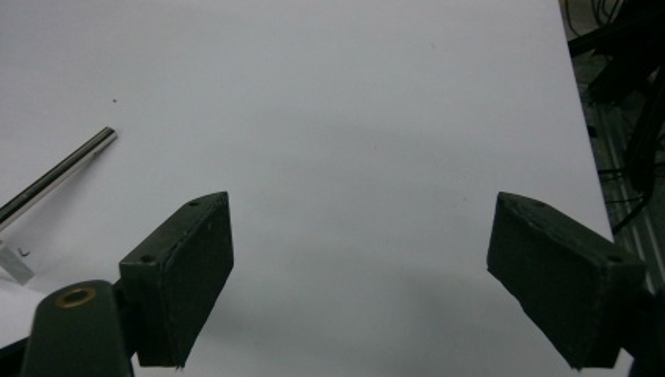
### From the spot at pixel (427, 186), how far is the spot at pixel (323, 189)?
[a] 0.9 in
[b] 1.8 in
b

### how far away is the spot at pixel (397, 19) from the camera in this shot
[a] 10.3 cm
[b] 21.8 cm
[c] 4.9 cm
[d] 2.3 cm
b

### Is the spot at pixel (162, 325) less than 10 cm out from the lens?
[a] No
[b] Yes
b

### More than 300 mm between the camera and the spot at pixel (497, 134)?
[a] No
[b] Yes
a

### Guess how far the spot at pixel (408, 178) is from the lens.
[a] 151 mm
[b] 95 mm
a

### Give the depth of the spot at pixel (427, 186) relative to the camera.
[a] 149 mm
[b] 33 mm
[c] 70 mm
a

